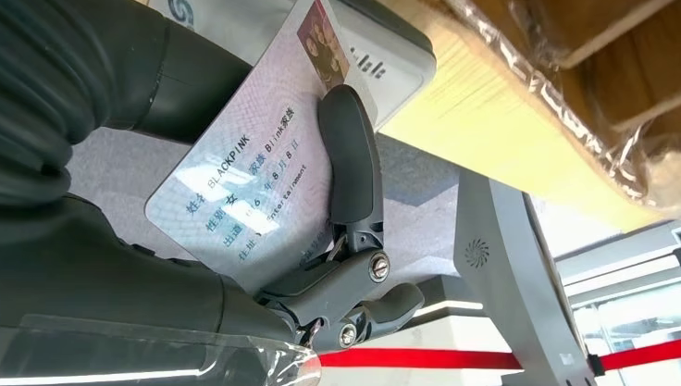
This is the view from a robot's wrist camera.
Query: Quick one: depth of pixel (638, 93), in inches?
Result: 3.6 in
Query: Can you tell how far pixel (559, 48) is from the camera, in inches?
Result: 3.3 in
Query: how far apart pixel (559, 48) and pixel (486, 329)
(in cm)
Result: 336.4 cm
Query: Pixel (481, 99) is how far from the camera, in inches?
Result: 10.5 in
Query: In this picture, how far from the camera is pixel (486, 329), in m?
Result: 3.071 m
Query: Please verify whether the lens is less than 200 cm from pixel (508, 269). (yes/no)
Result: yes
